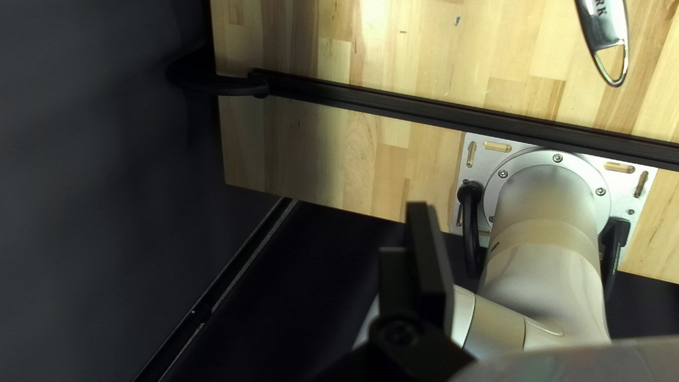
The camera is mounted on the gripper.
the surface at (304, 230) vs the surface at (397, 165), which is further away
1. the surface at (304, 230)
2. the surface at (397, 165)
1

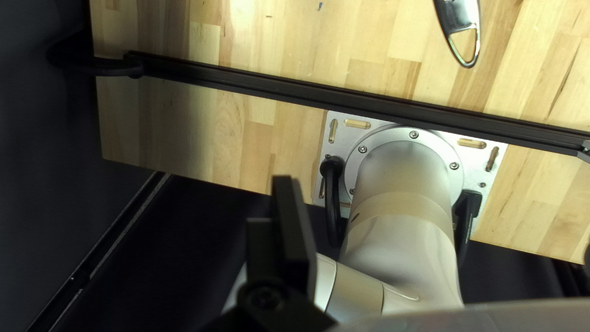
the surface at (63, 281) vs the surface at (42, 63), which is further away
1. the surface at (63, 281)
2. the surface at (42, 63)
1

